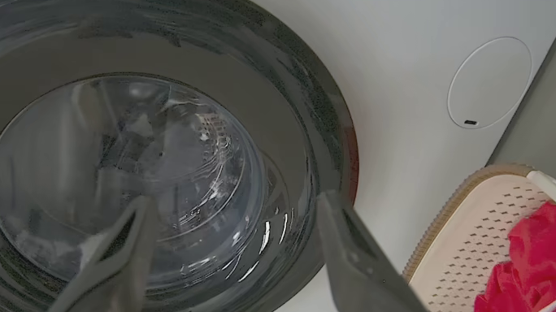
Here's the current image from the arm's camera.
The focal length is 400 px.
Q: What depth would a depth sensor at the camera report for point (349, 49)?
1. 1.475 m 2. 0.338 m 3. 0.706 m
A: 2
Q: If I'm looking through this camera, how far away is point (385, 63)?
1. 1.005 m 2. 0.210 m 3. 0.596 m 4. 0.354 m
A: 4
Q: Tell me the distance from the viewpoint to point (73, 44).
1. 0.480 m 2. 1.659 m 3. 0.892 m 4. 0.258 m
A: 4
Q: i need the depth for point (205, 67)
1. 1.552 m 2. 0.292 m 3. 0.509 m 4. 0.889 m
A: 2
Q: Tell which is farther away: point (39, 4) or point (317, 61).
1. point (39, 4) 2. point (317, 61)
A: 2
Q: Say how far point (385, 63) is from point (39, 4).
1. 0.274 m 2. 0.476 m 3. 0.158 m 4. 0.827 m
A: 1
